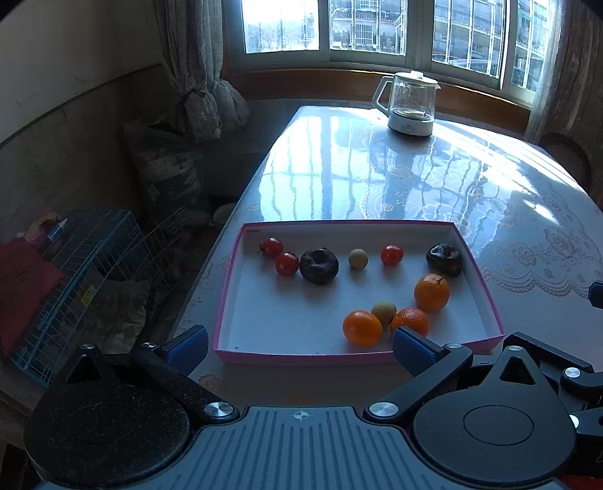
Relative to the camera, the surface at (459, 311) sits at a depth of 0.289 metres.
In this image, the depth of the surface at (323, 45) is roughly 1.034 metres.
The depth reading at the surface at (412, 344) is 0.117 metres.
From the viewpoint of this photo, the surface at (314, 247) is 0.365 metres away.
